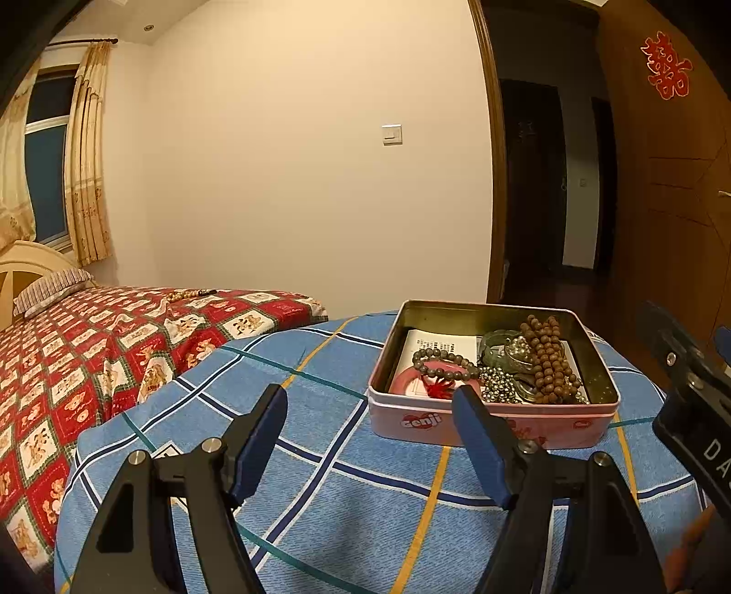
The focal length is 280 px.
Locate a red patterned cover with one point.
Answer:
[82,347]

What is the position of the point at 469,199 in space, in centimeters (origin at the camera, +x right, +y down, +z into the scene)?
(43.7, -50.0, 108.9)

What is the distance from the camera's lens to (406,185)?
113.4cm

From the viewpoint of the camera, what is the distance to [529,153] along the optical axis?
2.037 meters

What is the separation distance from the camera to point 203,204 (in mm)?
1426

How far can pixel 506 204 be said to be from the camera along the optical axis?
3.435 feet

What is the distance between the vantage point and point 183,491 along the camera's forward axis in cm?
5.8

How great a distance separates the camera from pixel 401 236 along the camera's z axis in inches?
48.92

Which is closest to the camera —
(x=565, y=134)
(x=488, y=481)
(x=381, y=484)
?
(x=488, y=481)

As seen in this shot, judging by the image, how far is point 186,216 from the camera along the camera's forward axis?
1.493m

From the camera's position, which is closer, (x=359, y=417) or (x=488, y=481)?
(x=488, y=481)

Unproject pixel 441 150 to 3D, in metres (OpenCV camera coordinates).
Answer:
(0.313, -0.708, 1.025)

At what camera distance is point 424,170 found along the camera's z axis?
108.5cm

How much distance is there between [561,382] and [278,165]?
1460mm

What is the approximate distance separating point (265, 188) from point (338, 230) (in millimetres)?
474

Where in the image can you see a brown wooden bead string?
[548,360]

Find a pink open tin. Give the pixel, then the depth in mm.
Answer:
(562, 432), 154 mm

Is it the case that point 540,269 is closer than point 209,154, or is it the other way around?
point 209,154

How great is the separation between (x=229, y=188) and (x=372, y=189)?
0.840 metres

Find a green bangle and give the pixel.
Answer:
[491,343]

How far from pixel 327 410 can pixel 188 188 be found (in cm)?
186.0

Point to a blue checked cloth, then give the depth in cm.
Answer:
(319, 479), 16.8 cm

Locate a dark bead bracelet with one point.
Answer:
[445,363]
